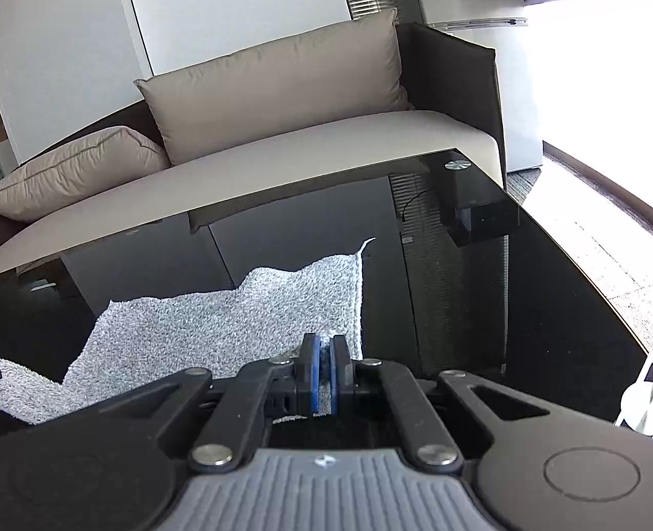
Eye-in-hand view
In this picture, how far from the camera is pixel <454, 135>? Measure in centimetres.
Around 80.4 cm.
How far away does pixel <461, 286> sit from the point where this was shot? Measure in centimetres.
Around 29.6 cm.
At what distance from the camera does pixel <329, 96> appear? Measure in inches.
Around 46.8 in.
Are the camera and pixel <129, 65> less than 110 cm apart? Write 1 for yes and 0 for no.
0
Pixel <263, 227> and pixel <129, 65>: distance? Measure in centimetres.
Around 147.8 cm.
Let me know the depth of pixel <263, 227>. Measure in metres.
Around 0.489 m.
